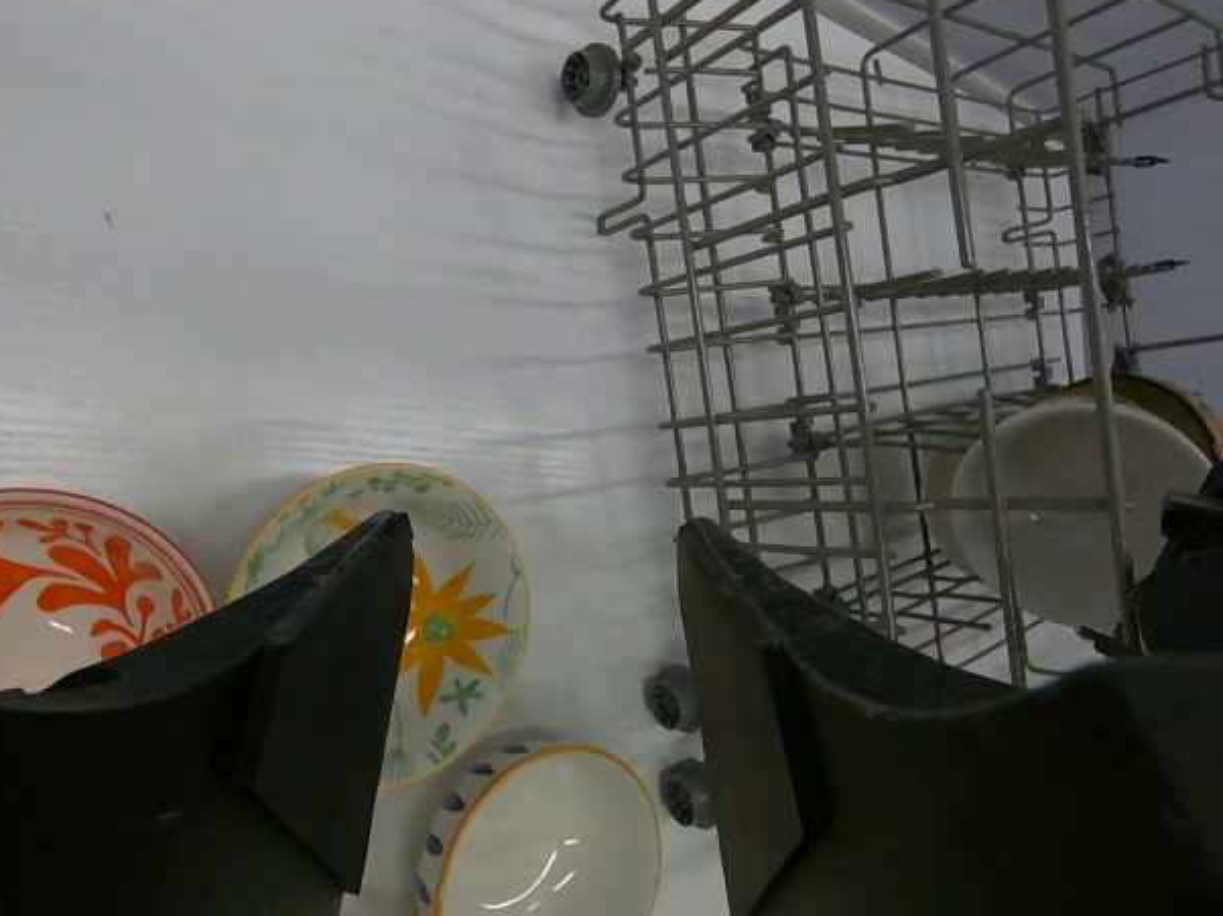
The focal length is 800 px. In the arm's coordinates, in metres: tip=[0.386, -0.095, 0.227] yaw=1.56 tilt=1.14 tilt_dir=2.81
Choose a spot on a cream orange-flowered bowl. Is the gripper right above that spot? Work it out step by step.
Cream orange-flowered bowl: pixel (47, 581)
Spot straight below the gripper: (269, 546)
Gap right in the image ≈ -0.076 m
Gap up in the image ≈ -0.012 m
Image right, in the arm's axes = (cos(yaw), sin(yaw)) = (cos(1.56), sin(1.56)) = (0.011, 1.000)
Image up, in the arm's axes = (-sin(yaw), cos(yaw)) = (-1.000, 0.011)
Move = gap right · image right + gap up · image up = -0.076 · (0.011, 1.000) + (-0.012) · (-1.000, 0.011) = (0.011, -0.076) m
Target = tip + move = (0.386, -0.095) + (0.011, -0.076) = (0.397, -0.171) m
Distance to move = √(0.011² + (-0.076)²) = 0.077 m
Lined up (within 0.02 m)? 0.077 ≥ 0.02, so no
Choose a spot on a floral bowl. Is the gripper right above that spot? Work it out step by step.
Floral bowl: pixel (547, 829)
Spot straight below the gripper: (269, 546)
Gap right in the image ≈ 0.122 m
Gap up in the image ≈ -0.128 m
Image right, in the arm's axes = (cos(yaw), sin(yaw)) = (cos(1.56), sin(1.56)) = (0.011, 1.000)
Image up, in the arm's axes = (-sin(yaw), cos(yaw)) = (-1.000, 0.011)
Move = gap right · image right + gap up · image up = 0.122 · (0.011, 1.000) + (-0.128) · (-1.000, 0.011) = (0.129, 0.121) m
Target = tip + move = (0.386, -0.095) + (0.129, 0.121) = (0.515, 0.026) m
Distance to move = √(0.129² + 0.121²) = 0.177 m
Lined up (within 0.02 m)? 0.177 ≥ 0.02, so no
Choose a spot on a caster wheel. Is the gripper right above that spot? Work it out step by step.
Caster wheel: pixel (594, 72)
Spot straight below the gripper: (269, 546)
Gap right in the image ≈ 0.135 m
Gap up in the image ≈ 0.237 m
Image right, in the arm's axes = (cos(yaw), sin(yaw)) = (cos(1.56), sin(1.56)) = (0.011, 1.000)
Image up, in the arm's axes = (-sin(yaw), cos(yaw)) = (-1.000, 0.011)
Move = gap right · image right + gap up · image up = 0.135 · (0.011, 1.000) + 0.237 · (-1.000, 0.011) = (-0.236, 0.138) m
Target = tip + move = (0.386, -0.095) + (-0.236, 0.138) = (0.150, 0.043) m
Distance to move = √((-0.236)² + 0.138²) = 0.273 m
Lined up (within 0.02 m)? 0.273 ≥ 0.02, so no
